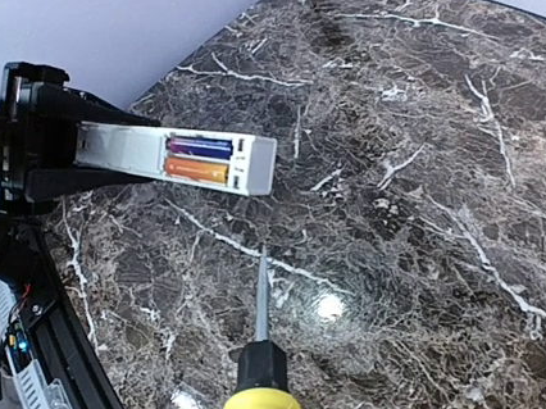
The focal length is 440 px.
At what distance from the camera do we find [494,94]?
1.474 feet

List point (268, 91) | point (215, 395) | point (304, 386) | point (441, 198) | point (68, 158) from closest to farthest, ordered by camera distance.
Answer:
1. point (68, 158)
2. point (304, 386)
3. point (215, 395)
4. point (441, 198)
5. point (268, 91)

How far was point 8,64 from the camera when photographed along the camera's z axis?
0.239 meters

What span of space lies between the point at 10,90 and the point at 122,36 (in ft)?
1.701

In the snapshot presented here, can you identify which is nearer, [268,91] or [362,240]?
[362,240]

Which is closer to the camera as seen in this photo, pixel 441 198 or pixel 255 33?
pixel 441 198

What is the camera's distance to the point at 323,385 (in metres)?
0.342

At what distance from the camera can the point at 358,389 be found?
32.9cm

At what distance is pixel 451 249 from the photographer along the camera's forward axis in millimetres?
368

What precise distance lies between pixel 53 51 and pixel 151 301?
45.9cm

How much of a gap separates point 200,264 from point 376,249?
18.7 centimetres

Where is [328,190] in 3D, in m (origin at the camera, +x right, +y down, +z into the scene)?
(0.058, -0.015, 0.458)

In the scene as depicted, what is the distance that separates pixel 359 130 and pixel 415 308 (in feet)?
0.730

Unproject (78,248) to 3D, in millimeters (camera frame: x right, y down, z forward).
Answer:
(-267, 57, 563)

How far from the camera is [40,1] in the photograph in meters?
0.581

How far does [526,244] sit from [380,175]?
0.540 ft

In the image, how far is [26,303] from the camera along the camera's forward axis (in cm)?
52.8

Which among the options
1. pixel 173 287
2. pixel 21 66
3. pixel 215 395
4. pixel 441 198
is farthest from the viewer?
pixel 173 287

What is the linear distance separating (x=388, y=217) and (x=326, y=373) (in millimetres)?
159

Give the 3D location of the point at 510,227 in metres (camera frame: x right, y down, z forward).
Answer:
(0.215, 0.018, 0.357)

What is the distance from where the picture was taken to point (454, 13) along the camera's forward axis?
0.556 meters

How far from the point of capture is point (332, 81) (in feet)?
1.827

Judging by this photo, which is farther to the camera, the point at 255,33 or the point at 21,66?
the point at 255,33
